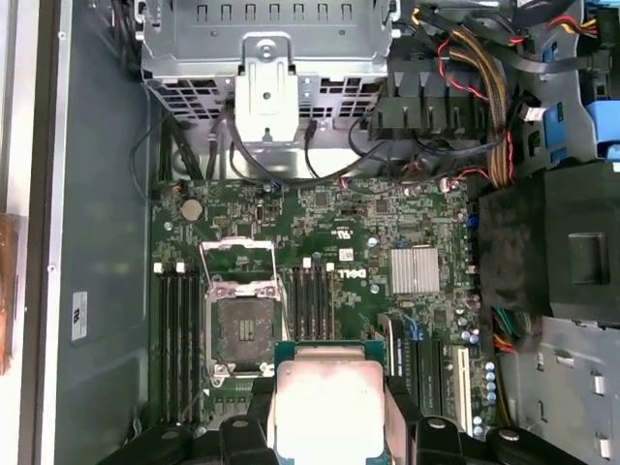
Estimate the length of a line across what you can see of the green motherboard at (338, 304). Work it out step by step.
Actual size ≈ 30.6 cm
Opposite edges: (151, 302), (479, 306)
Size in pixels = √((479 - 151)² + (306 - 302)²) = 328 px
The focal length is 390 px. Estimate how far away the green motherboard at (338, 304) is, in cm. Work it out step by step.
Distance = focal length · actual size / size in pixels = 390 · 30.6 / 328 = 36.4 cm
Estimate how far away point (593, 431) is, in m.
0.255
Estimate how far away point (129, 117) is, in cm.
32.7
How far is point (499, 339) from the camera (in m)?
0.333
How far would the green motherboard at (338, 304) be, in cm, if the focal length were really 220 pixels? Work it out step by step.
Distance = focal length · actual size / size in pixels = 220 · 30.6 / 328 = 20.5 cm
